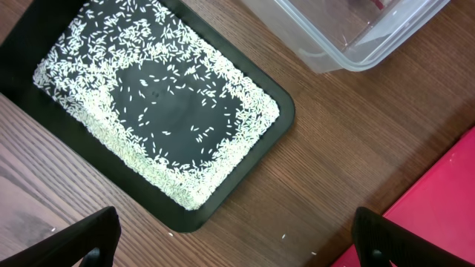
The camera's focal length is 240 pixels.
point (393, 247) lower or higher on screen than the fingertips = Lower
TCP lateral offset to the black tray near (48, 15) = Left: 20 cm
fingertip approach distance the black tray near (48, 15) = 21 cm
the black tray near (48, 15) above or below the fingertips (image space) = Above
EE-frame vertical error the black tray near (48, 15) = Up: 7 cm
